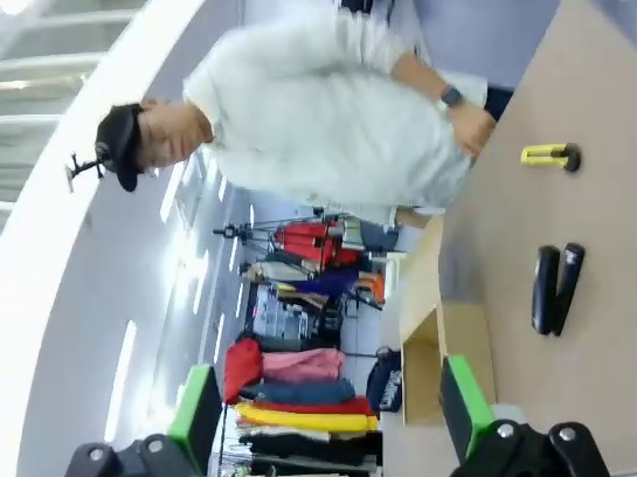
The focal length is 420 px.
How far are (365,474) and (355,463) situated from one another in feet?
0.295

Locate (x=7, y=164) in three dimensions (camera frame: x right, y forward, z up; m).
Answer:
(-2.593, 2.835, 0.630)

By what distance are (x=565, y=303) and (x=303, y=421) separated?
1.872 meters

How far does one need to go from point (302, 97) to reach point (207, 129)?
0.758 feet

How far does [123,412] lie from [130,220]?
1.743m

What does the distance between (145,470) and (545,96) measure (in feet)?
2.164

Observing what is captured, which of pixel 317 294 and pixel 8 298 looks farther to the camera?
pixel 317 294

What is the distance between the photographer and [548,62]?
1.771 ft

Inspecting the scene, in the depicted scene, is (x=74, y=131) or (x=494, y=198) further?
(x=74, y=131)

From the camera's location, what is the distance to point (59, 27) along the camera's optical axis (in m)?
3.090

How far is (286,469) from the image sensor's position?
2041 millimetres

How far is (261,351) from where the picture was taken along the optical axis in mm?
2450

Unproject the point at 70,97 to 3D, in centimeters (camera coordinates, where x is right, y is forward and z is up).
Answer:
(-220.7, 319.4, 126.2)

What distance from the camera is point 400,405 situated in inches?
43.03

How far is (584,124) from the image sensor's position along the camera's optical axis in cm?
45.8

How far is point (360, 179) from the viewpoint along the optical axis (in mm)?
953

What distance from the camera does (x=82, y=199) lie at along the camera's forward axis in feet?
8.096

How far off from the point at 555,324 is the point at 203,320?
641.0 centimetres

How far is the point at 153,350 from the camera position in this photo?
431.9 cm

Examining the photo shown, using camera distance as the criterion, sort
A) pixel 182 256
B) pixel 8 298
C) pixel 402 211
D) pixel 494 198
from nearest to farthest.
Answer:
pixel 494 198 < pixel 402 211 < pixel 8 298 < pixel 182 256

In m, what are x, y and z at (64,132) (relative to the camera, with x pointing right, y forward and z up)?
(-1.833, 2.627, 0.771)

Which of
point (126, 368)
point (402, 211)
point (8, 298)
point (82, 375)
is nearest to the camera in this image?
point (402, 211)
